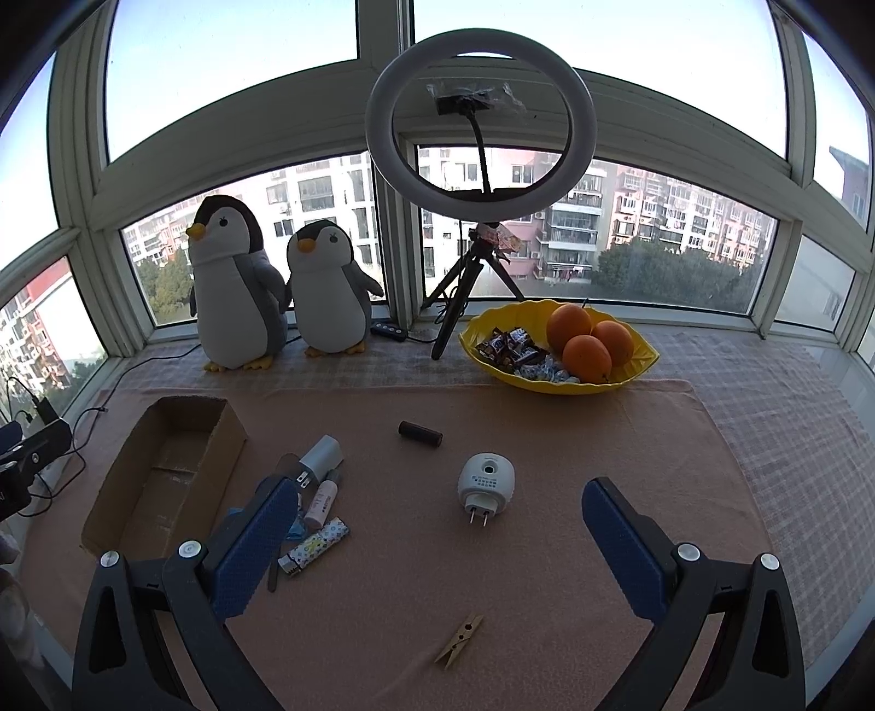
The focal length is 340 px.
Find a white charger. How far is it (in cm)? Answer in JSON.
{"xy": [487, 475], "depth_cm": 30.2}
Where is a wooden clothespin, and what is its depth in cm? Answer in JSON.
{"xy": [472, 623], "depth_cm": 22.6}
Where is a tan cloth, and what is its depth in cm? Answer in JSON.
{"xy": [354, 633], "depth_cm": 22.7}
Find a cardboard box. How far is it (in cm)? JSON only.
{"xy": [162, 490], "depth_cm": 32.2}
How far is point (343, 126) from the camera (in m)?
0.365
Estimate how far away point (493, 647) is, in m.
0.215
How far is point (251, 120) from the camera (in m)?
0.334
